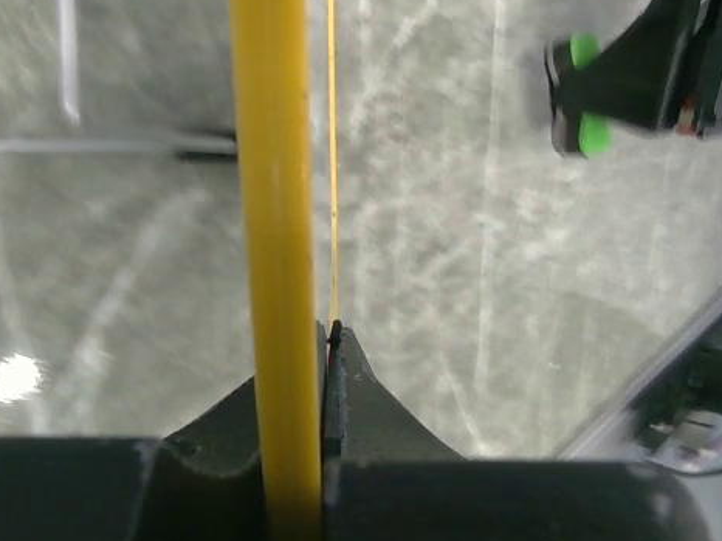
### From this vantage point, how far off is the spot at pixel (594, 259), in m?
0.490

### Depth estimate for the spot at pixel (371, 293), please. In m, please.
0.363

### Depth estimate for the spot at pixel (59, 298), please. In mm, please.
263

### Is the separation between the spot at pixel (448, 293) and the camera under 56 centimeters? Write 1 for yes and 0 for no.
1

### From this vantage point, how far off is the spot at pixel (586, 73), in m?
0.359

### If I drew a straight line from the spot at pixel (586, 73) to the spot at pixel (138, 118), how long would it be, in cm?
25.5

